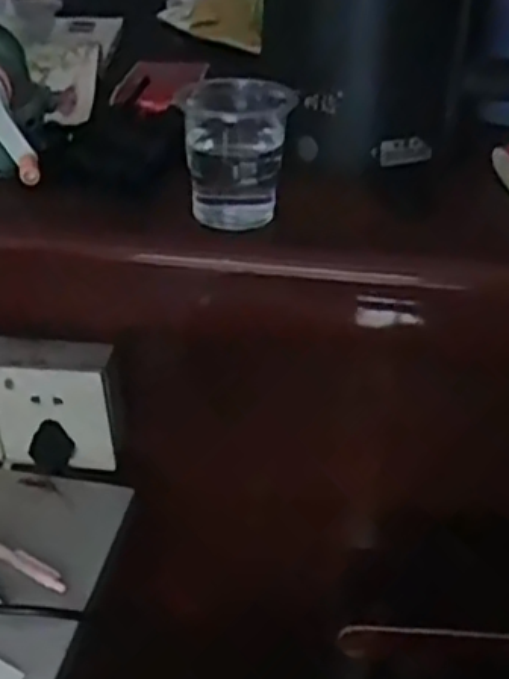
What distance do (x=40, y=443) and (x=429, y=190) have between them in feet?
1.08

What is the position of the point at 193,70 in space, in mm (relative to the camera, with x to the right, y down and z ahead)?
(-45, -195, 637)

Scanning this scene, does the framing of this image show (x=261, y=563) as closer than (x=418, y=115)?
No

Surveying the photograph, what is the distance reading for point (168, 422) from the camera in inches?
29.64

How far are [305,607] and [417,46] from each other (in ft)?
1.64

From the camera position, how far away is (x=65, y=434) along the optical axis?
0.63 metres

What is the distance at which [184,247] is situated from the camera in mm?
528

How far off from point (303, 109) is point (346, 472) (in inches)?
12.08

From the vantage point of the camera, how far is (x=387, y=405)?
645 millimetres

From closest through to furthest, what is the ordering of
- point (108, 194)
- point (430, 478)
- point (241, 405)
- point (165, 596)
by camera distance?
point (108, 194) < point (430, 478) < point (241, 405) < point (165, 596)

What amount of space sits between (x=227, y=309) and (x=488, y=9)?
0.917 feet

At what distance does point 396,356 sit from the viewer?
0.61 metres

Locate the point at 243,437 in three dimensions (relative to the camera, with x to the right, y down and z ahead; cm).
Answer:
(-1.0, 8.5, 73.5)

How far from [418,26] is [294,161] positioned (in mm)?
104

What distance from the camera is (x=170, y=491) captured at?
2.558ft

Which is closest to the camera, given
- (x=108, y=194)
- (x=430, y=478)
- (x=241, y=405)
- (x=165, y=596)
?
(x=108, y=194)

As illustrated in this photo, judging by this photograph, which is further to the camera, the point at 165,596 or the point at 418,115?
the point at 165,596

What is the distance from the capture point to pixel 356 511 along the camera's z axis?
717 millimetres

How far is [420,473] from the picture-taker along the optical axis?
2.165ft

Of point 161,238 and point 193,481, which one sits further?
point 193,481

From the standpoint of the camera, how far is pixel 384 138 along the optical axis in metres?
0.53

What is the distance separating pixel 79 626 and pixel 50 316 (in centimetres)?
29.7

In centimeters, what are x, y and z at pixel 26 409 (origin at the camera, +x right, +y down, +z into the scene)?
(-16.6, 5.1, 61.8)
